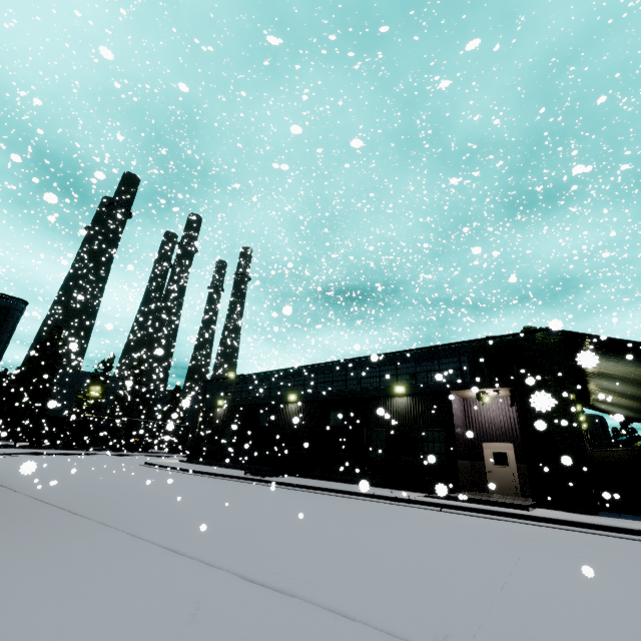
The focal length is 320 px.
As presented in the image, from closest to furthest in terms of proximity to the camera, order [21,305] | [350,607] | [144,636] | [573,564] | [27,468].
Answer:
1. [144,636]
2. [350,607]
3. [27,468]
4. [21,305]
5. [573,564]

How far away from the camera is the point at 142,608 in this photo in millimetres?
3023

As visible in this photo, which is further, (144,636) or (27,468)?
(27,468)

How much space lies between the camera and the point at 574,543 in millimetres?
8602

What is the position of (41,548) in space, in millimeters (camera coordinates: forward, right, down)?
(4457, -3879, 3169)

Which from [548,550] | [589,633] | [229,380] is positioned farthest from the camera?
[229,380]

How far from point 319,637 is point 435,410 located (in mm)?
16576

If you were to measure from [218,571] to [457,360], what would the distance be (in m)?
16.8

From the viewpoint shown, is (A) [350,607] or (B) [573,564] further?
(B) [573,564]

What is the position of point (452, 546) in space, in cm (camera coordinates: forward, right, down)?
(736, 303, 519)

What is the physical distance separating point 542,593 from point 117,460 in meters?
38.0

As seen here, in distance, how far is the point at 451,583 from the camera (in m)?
5.02

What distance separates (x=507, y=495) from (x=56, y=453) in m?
42.2

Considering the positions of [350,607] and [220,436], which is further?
[220,436]

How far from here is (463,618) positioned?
12.7 ft

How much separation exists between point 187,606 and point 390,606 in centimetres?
254

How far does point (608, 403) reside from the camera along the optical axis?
26016 millimetres

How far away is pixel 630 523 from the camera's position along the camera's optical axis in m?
11.1

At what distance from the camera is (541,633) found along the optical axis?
3664mm

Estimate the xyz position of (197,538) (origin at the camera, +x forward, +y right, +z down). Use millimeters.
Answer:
(6570, -2515, 4466)

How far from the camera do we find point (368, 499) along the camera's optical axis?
14414 millimetres

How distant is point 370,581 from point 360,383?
16995 mm

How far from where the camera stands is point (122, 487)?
13336mm
